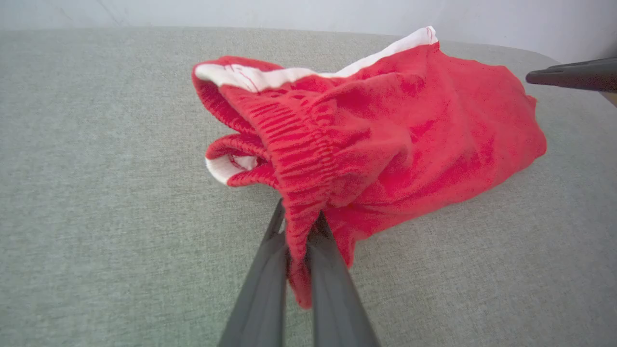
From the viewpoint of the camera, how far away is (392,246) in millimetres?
143

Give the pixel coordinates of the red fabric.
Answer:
(338, 144)

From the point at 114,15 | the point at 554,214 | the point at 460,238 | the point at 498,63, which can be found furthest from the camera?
the point at 114,15

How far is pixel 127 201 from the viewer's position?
133 millimetres

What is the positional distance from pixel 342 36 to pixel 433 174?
0.232m

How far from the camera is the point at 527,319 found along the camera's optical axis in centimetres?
13.8

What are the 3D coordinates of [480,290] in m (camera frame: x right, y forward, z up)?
(0.105, 0.139, -0.064)

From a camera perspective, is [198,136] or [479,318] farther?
[198,136]

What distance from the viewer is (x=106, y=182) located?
138mm

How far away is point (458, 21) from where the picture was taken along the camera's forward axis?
0.486 meters

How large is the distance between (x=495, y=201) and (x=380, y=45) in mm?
227

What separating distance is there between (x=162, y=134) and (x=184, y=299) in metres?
0.110

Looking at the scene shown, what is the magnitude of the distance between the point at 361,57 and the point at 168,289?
0.914ft

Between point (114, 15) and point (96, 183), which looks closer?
point (96, 183)

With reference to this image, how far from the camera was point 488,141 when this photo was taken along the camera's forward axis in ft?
0.609

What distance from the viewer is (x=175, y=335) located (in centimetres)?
10.7

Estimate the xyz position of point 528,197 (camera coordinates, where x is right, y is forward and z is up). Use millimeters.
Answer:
(180, 185, -11)

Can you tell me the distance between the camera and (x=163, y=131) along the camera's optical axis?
6.43 inches
